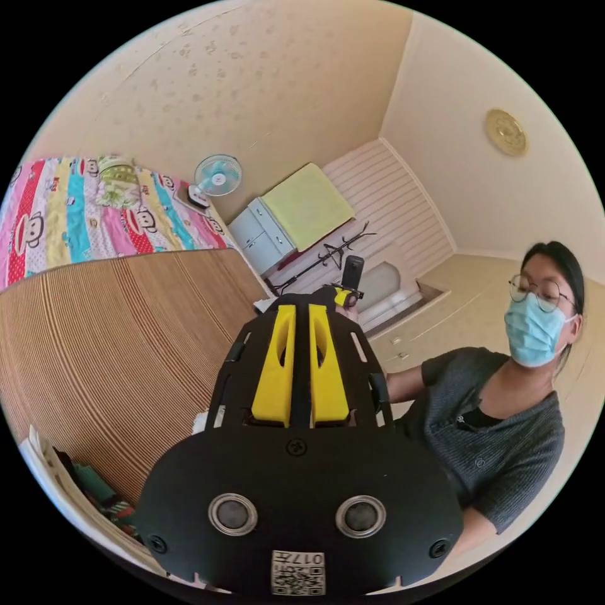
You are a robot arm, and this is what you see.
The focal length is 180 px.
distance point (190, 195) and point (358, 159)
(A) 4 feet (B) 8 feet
(B)
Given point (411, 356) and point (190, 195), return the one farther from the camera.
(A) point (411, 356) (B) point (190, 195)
(A)
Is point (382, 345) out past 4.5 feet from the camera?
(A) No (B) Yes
(B)
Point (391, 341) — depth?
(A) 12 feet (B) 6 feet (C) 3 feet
(B)
